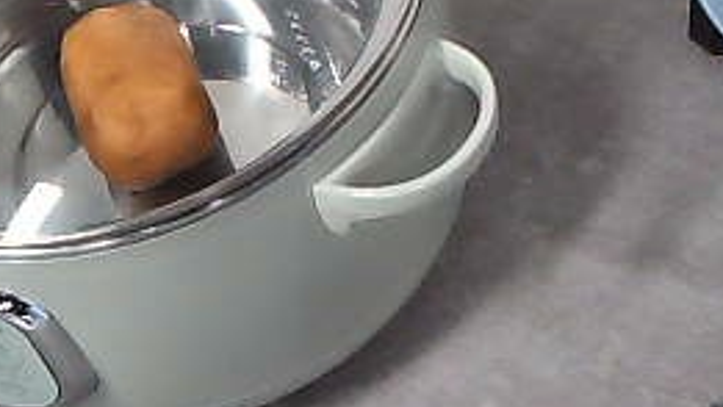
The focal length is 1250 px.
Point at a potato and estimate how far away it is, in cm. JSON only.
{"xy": [142, 101], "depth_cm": 46.7}
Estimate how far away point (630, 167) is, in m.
0.51
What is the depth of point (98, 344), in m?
0.41
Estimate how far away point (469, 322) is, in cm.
48.2
